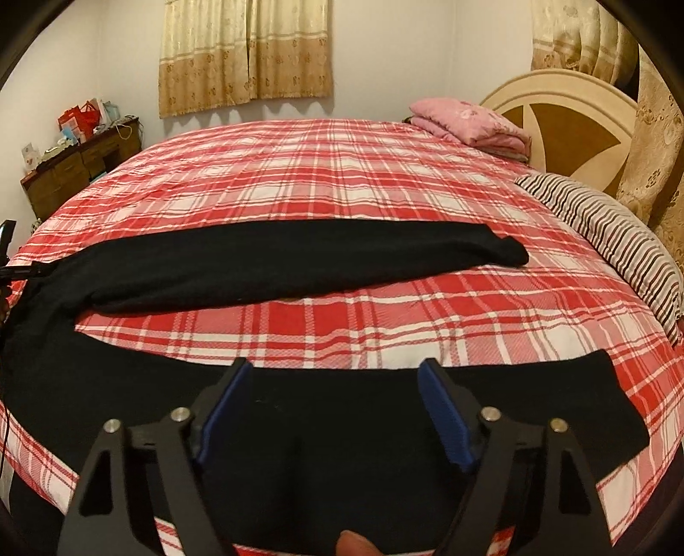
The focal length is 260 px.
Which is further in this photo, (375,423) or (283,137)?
(283,137)

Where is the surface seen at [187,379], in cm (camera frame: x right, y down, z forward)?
(-11.5, 6.9, 17.6)

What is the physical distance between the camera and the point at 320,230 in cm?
33.3

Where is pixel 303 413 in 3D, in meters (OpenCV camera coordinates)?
(-0.020, 0.080, 0.159)

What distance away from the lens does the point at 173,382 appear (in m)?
0.17

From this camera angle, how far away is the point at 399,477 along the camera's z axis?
4.86 inches

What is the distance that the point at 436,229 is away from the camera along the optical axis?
0.35 metres

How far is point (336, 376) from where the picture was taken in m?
0.18

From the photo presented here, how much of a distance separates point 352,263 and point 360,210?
137 mm

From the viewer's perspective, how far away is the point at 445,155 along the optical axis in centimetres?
68.4

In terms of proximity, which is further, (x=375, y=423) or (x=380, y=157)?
(x=380, y=157)

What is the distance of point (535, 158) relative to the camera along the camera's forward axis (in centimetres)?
82.1

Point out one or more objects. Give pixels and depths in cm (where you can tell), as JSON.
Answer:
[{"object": "black pants", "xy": [273, 265], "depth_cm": 27.7}, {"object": "striped pillow", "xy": [606, 231]}, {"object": "plaid bedspread", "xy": [384, 180], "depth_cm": 48.3}]

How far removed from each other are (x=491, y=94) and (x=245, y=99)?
5.866 ft

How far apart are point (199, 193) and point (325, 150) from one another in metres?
0.36

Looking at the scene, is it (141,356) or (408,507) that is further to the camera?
(141,356)

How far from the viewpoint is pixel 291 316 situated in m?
0.23

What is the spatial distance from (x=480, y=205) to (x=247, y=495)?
0.55m
